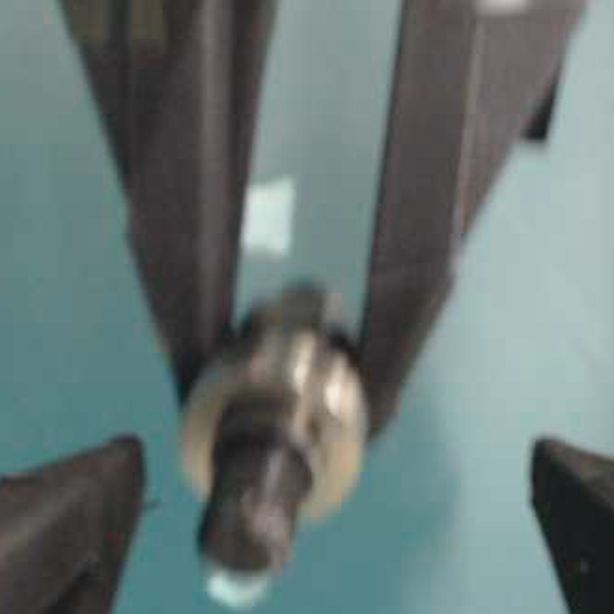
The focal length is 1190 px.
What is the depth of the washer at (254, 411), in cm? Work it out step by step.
Actual size ~ 1.6 cm
Endpoints: (189, 399), (367, 434)
Size in pixels = sqrt((367 - 189)**2 + (434 - 399)**2) = 181 px
Depth = focal length * actual size / size in pixels = 1190 * 1.6 / 181 = 10.5 cm
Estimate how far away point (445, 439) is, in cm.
20.7
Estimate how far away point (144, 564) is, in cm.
19.2
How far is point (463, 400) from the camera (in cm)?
21.0
